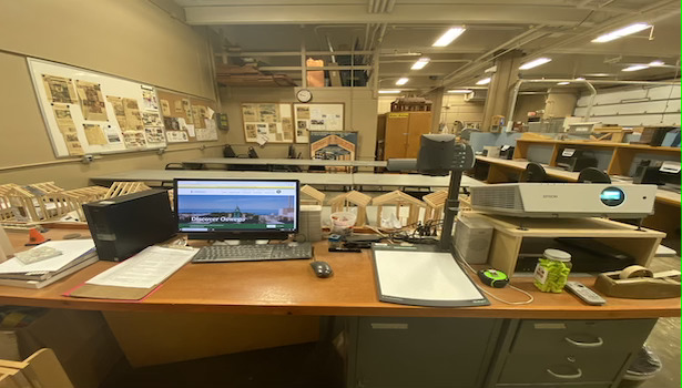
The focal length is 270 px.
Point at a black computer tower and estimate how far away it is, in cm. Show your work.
Pixel: (130, 223)
Edges: (91, 234), (171, 211)
Span in pixels = sqrt((171 - 91)^2 + (234 - 211)^2) = 83 px
Actual span ≈ 29.7 cm
Depth = focal length * actual span / span in pixels = 270 * 29.7 / 83 = 96.6 cm
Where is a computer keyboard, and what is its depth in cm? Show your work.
Pixel: (253, 253)
Edges: (192, 257), (312, 249)
Span in pixels = sqrt((312 - 192)^2 + (257 - 249)^2) = 120 px
Actual span ≈ 45.1 cm
Depth = focal length * actual span / span in pixels = 270 * 45.1 / 120 = 101.5 cm
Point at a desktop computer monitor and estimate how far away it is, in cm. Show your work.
Pixel: (236, 208)
Edges: (175, 207), (298, 210)
Span in pixels = sqrt((298 - 175)^2 + (210 - 207)^2) = 123 px
Actual span ≈ 47.6 cm
Depth = focal length * actual span / span in pixels = 270 * 47.6 / 123 = 104.5 cm
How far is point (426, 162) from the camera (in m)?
0.85
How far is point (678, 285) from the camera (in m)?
0.81
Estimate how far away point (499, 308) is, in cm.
77.8
